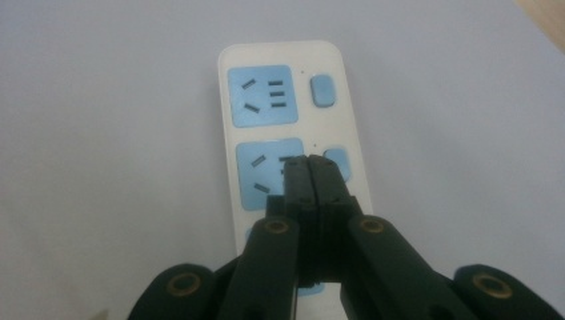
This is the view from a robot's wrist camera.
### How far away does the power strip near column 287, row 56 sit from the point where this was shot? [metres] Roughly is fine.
about 0.16 m

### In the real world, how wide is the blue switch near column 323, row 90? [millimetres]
about 13 mm

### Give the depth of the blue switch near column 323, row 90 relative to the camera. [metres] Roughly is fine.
about 0.16 m

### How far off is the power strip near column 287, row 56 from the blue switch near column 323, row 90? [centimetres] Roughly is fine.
about 3 cm

